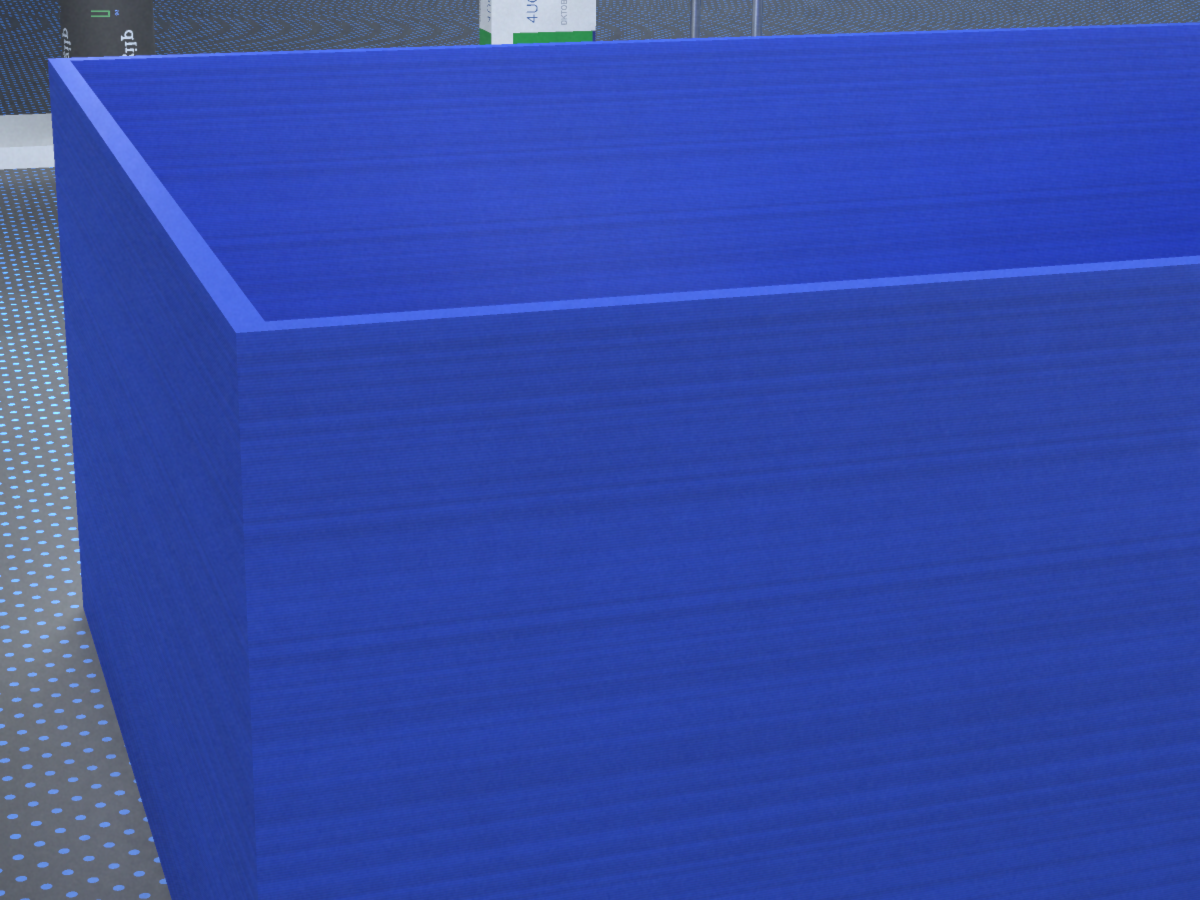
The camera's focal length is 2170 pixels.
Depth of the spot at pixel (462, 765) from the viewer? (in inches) around 19.4 inches
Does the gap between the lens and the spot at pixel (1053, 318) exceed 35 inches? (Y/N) N
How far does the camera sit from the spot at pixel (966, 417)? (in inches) around 20.0 inches
